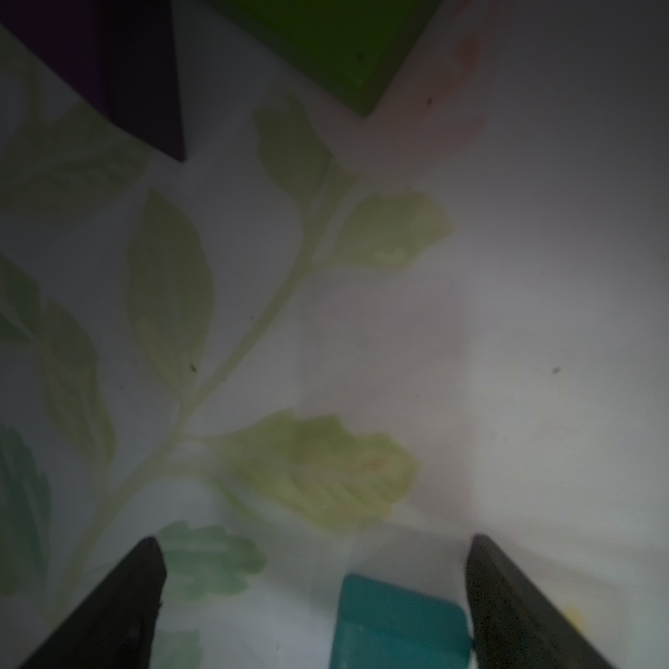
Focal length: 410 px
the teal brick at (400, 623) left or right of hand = Right.
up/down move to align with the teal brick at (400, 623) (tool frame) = 0.3 in down.
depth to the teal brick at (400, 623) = 3.5 in.
